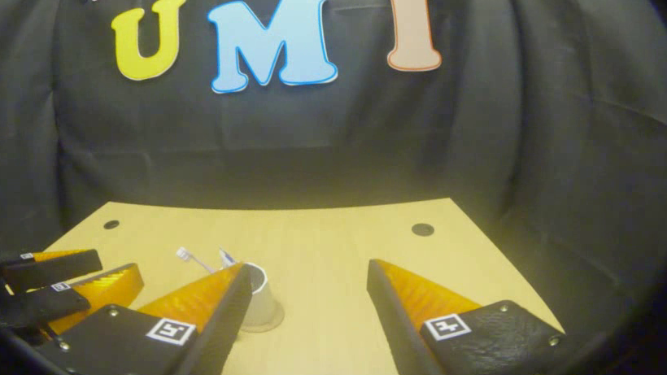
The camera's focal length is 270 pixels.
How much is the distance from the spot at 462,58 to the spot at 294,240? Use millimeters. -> 673 mm
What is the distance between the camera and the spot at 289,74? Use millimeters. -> 609 mm
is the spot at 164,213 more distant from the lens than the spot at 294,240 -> yep
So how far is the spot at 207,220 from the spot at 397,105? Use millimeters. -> 609 mm
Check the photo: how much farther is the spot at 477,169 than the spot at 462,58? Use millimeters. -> 119 mm
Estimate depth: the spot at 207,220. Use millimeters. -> 642 mm
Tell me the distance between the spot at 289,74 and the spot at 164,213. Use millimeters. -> 580 mm
